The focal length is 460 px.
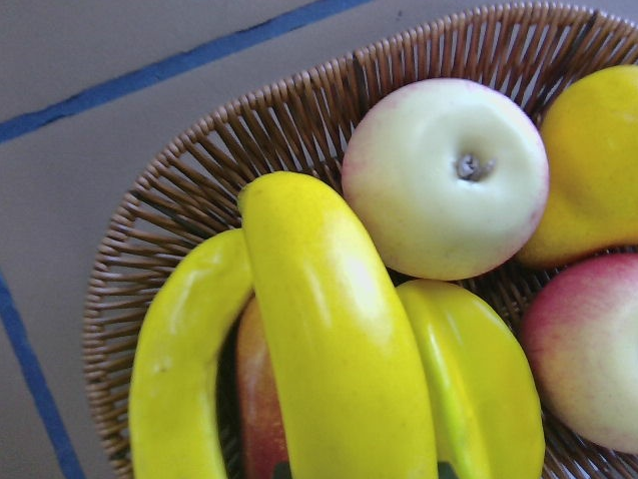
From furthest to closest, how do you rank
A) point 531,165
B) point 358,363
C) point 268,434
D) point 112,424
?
point 112,424 → point 531,165 → point 268,434 → point 358,363

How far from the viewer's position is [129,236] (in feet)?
0.700

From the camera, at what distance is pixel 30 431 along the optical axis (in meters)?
0.264

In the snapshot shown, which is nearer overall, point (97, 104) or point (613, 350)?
point (613, 350)

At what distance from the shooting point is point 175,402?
15.2cm

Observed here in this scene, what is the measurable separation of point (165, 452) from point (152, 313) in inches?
1.78

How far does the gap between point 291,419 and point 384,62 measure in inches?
5.87

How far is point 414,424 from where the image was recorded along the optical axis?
11.3cm

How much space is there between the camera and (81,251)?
0.866 feet

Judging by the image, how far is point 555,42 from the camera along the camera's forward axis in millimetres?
202

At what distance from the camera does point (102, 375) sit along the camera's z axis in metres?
0.200

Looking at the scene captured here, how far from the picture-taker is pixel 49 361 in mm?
264

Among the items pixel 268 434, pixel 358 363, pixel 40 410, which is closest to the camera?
pixel 358 363

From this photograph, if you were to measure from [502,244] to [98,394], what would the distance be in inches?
6.99

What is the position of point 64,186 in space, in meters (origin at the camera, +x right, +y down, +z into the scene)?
(-0.145, -0.030, 0.264)

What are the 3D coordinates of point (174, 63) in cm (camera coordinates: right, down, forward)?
(-8.2, -10.0, 26.4)

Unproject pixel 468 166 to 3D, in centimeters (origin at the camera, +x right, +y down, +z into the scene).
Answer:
(5.5, -2.7, 17.1)

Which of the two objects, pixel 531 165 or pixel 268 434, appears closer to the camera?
pixel 268 434

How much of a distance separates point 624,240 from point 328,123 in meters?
0.138

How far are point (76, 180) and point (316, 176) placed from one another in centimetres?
14.0

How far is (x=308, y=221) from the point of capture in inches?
5.00

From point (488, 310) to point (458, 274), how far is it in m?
0.018

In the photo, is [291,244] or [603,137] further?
[603,137]
